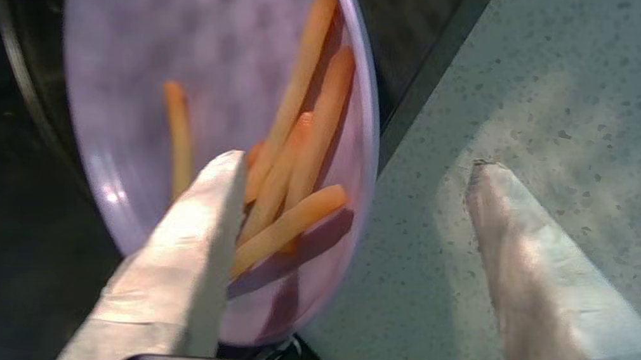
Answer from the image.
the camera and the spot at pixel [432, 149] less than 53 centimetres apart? yes
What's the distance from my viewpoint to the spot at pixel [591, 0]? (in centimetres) Maybe 16.8 centimetres.
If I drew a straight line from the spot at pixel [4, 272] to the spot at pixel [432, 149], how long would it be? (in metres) Looks like 0.284 metres.
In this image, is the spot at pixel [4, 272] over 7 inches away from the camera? yes
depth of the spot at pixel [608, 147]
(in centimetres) Estimated at 17.9 centimetres.
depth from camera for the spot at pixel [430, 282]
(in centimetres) Estimated at 24.8 centimetres.
